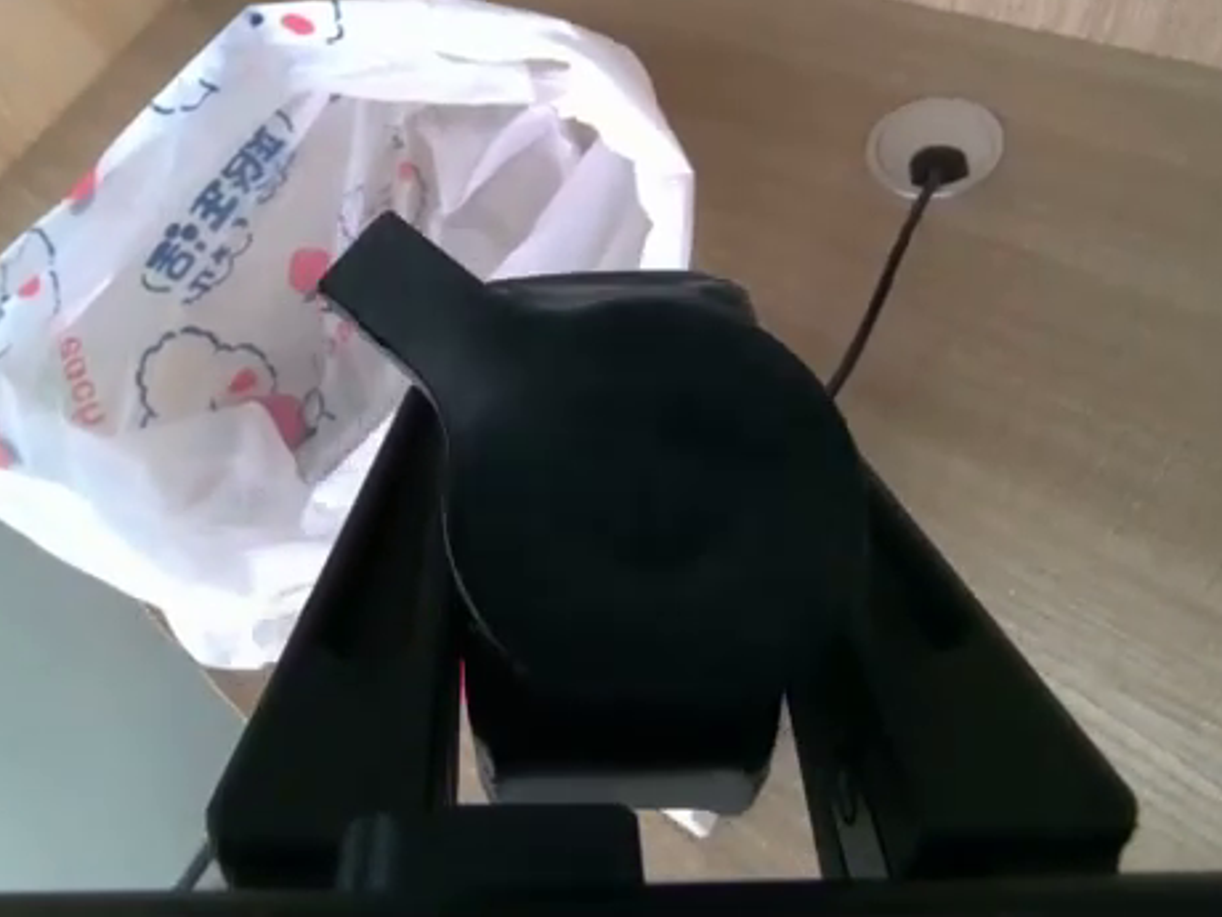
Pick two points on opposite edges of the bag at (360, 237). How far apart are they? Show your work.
Physical span ≈ 31.1 cm
Endpoints: (41, 543), (577, 30)
Span in pixels = √((577 − 41)² + (543 − 30)²) = 742 px
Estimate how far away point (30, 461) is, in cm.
36.9
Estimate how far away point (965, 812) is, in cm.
6.7
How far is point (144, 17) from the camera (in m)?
0.67
